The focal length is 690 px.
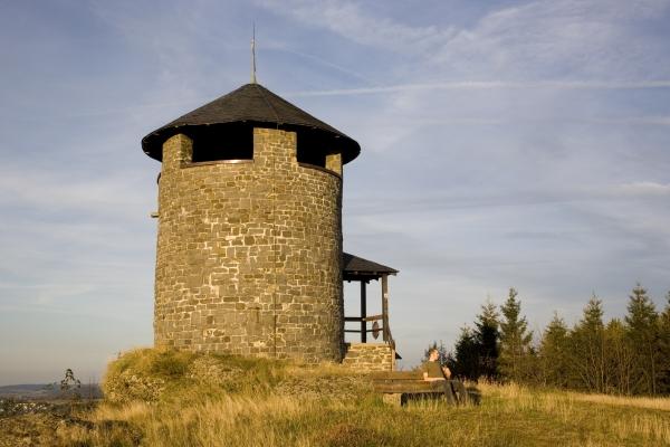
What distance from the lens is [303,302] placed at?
17.5 metres

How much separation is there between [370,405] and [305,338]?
4877 mm

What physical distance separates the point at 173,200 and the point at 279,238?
3.11 meters

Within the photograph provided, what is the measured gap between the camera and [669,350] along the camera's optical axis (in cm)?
3659

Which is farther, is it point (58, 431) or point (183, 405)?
point (183, 405)

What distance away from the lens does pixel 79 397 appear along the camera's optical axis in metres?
16.9

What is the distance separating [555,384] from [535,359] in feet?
7.74

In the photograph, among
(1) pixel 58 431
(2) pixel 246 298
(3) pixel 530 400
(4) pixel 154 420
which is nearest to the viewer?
(1) pixel 58 431

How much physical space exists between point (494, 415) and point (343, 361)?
7.65m

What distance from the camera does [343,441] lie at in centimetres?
869

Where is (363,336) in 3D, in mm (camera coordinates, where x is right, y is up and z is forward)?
(917, -3652, 22219)

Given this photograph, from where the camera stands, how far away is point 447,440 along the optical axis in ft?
30.3

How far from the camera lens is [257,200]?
17.5 metres

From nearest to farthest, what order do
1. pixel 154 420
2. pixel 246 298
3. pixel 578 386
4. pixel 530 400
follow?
1. pixel 154 420
2. pixel 530 400
3. pixel 246 298
4. pixel 578 386

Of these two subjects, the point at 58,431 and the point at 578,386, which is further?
the point at 578,386

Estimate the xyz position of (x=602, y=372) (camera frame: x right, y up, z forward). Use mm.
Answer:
(13550, -7553, 34938)

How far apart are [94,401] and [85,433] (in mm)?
7445

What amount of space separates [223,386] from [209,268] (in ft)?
10.7

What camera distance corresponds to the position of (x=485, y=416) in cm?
1195

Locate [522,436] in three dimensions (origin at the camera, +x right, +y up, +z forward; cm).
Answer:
(279, -318, 1030)

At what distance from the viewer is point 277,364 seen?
54.0ft

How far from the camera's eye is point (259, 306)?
1702 centimetres

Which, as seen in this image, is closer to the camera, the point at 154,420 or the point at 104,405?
the point at 154,420
